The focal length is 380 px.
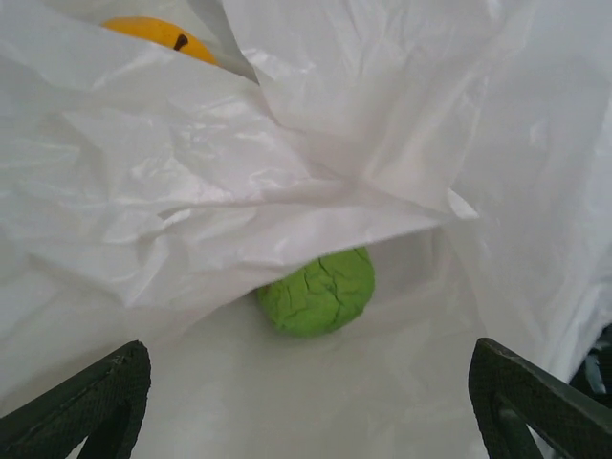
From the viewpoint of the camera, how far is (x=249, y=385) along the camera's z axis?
0.217 m

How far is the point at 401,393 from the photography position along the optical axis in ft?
0.867

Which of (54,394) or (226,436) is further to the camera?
(226,436)

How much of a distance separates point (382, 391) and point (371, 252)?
0.101 meters

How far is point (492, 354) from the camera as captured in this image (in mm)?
84

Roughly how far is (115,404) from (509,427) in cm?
8.6

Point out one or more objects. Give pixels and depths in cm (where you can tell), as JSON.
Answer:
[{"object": "bag", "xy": [316, 125]}, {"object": "orange fruit", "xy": [158, 32]}, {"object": "green apple", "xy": [320, 292], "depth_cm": 19.8}]

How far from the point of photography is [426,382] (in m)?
0.278

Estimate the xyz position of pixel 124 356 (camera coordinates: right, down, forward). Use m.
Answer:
(-0.040, 0.028, 0.084)

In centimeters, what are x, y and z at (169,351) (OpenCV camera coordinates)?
(-7.4, 6.6, 20.4)

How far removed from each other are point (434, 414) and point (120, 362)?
0.839 feet

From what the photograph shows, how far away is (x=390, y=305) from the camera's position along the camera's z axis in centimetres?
29.0

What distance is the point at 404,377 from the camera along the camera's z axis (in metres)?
0.270

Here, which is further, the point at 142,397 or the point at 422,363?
the point at 422,363

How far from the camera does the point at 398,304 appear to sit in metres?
0.294

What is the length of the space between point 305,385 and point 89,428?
177mm

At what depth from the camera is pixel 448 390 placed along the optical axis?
0.285m

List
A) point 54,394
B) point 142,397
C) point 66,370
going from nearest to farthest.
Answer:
point 54,394 < point 142,397 < point 66,370
